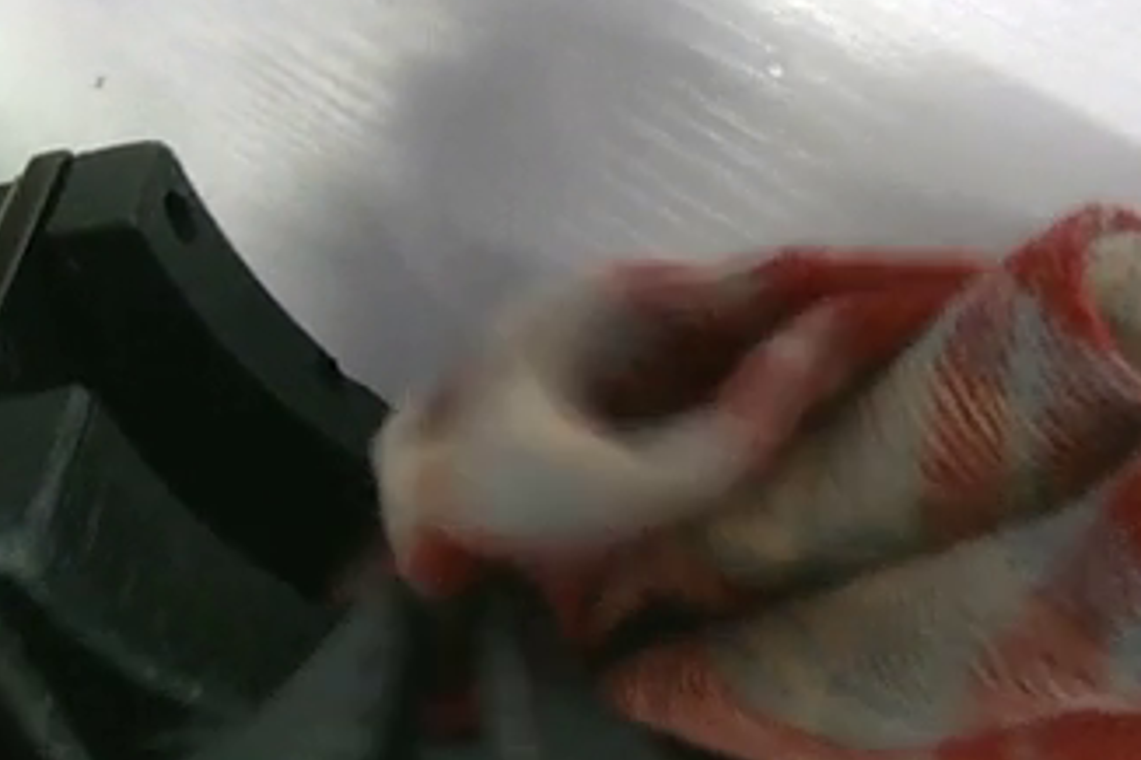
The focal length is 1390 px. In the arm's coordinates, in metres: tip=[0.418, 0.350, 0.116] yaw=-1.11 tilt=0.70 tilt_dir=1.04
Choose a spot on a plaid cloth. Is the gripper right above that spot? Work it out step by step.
Plaid cloth: at (950, 502)
Spot straight below the gripper: (455, 599)
Offset right in the picture ~ 0.046 m
Offset up in the picture ~ 0.006 m
Picture right, in the arm's axes = (cos(yaw), sin(yaw)) = (cos(-1.11), sin(-1.11)) = (0.445, -0.896)
Picture up, in the arm's axes = (-sin(yaw), cos(yaw)) = (0.896, 0.445)
Move = offset right * picture right + offset up * picture up = 0.046 * (0.445, -0.896) + 0.006 * (0.896, 0.445) = (0.026, -0.039) m
New position = tip + move = (0.418, 0.350) + (0.026, -0.039) = (0.444, 0.311) m
Length of the move = sqrt(0.026**2 + (-0.039)**2) = 0.047 m
Lined up (within 0.02 m)? 0.047 >= 0.02, so no
